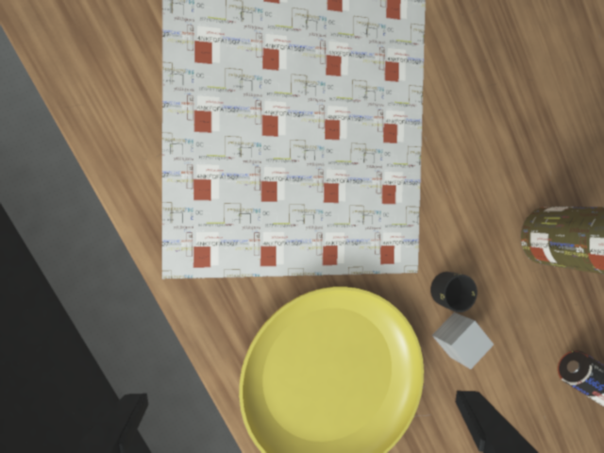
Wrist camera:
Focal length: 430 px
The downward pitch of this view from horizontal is 76°.
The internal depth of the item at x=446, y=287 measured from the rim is 19 mm.
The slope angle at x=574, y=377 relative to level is 89°.
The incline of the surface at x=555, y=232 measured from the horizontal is 90°.
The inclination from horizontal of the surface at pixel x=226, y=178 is 0°.
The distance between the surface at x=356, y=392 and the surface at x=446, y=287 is 115 mm.
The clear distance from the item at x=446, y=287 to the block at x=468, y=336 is 7 mm.
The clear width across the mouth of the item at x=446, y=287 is 29 mm.
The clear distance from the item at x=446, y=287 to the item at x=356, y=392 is 34 mm.
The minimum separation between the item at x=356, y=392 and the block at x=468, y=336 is 22 mm.
